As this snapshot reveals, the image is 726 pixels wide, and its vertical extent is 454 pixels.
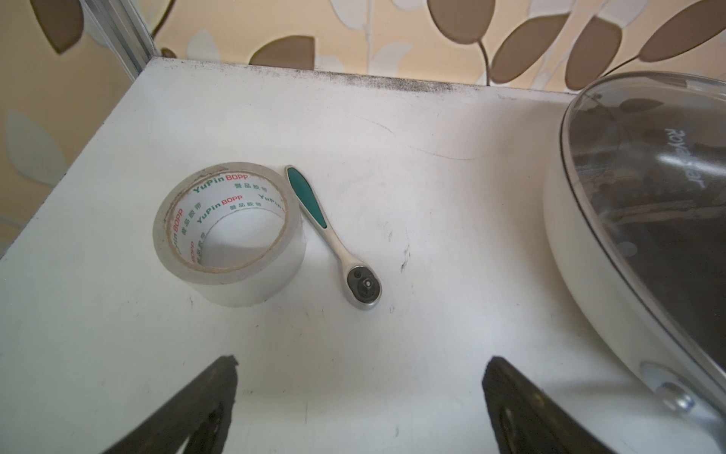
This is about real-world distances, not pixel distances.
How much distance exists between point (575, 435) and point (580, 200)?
13.2 centimetres

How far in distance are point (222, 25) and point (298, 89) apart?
5.36 inches

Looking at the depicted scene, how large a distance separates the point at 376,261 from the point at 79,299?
0.724ft

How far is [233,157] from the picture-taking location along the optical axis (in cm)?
26.3

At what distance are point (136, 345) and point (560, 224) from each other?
29.7 cm

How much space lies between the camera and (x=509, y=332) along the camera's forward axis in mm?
197

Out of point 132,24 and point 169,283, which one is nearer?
point 169,283

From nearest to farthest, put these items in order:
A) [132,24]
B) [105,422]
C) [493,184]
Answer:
[105,422], [493,184], [132,24]

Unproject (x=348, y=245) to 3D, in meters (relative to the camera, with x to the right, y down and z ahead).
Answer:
(-0.012, 0.016, 0.222)

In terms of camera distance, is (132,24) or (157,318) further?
(132,24)

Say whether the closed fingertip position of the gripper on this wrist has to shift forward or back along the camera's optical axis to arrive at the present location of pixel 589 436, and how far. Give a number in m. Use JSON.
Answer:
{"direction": "back", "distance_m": 0.033}

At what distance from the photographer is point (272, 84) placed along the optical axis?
0.331 m

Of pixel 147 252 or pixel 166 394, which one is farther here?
pixel 147 252

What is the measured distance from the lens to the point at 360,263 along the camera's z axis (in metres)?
0.200

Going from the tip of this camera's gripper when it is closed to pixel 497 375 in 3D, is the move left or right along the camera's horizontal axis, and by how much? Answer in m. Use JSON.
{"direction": "right", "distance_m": 0.048}

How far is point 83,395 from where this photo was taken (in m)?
0.156

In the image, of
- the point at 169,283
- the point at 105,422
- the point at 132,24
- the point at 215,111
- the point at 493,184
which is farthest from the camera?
the point at 132,24

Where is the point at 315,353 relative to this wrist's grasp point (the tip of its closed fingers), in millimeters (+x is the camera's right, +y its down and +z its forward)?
(-33, 33, 83)

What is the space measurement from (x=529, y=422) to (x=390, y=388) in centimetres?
11.5

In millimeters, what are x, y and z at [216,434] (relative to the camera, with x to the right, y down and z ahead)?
(-49, 65, 84)

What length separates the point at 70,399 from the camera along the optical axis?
6.10 inches

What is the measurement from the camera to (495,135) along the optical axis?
317mm

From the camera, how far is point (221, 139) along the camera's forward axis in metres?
0.274

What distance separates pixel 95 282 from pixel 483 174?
360 mm

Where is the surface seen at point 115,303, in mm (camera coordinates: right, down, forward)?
(-180, 52, 184)

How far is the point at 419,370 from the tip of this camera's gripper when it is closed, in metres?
0.103

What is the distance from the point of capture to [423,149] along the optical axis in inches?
11.55
